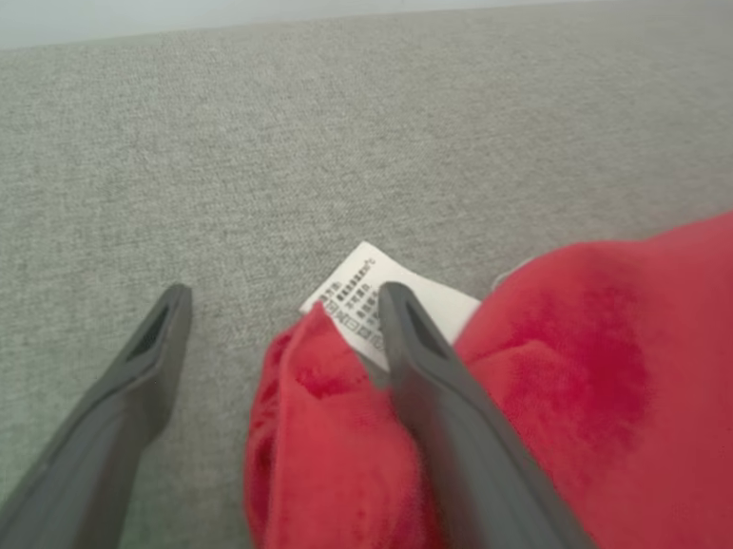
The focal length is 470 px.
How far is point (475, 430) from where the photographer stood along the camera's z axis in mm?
74

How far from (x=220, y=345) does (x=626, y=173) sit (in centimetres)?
14.6

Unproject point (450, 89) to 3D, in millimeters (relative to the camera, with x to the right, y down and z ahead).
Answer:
(31, -71, 187)

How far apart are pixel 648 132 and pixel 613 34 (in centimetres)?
10.1

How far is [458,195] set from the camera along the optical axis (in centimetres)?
14.4

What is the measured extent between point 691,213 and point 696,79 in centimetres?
11.3

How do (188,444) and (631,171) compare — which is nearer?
(188,444)

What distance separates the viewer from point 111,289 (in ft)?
0.327

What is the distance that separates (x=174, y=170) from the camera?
12.8 cm

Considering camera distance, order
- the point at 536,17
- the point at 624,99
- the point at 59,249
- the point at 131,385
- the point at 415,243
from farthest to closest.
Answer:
the point at 536,17 → the point at 624,99 → the point at 415,243 → the point at 59,249 → the point at 131,385

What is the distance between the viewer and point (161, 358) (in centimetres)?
7.8

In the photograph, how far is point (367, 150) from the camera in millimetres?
150

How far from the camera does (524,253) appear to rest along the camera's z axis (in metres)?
0.134

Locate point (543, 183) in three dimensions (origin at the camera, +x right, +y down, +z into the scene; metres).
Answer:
(0.054, -0.028, 0.156)

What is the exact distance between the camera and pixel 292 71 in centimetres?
17.8

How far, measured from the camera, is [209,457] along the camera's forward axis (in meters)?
0.083

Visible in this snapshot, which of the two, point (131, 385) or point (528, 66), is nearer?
point (131, 385)

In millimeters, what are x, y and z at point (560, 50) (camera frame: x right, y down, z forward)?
(88, -103, 231)

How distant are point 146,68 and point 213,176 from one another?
0.071 m

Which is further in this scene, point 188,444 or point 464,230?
point 464,230

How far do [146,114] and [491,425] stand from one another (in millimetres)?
138

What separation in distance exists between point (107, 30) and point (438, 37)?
23.7 cm

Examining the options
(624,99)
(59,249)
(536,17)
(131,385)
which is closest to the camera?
(131,385)
